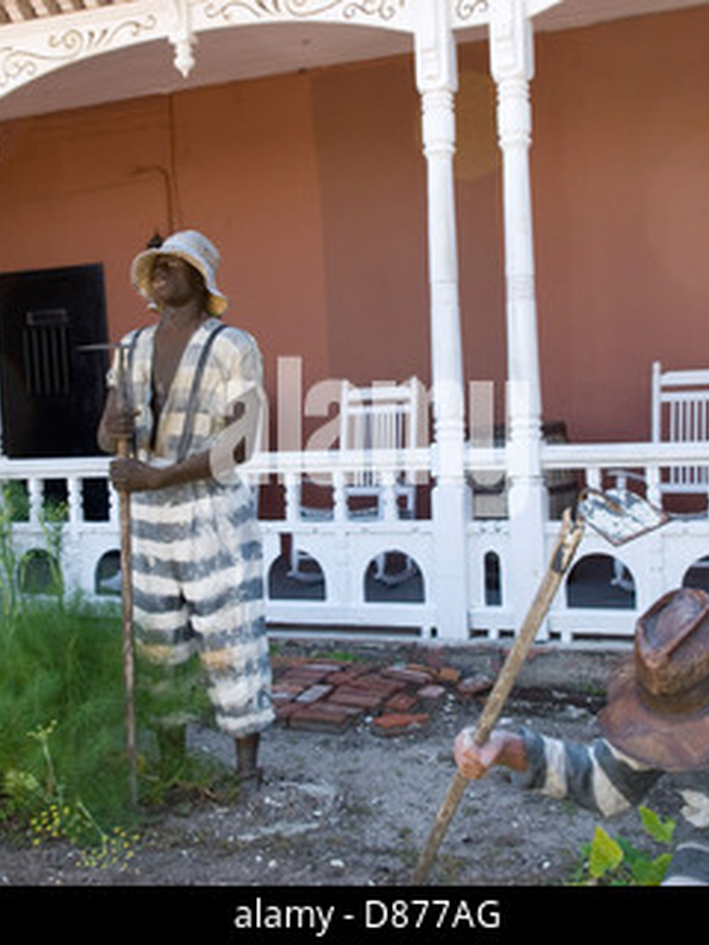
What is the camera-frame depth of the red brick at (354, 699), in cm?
506.6
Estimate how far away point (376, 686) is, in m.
5.277
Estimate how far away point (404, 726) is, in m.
4.818
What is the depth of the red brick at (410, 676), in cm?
539.1
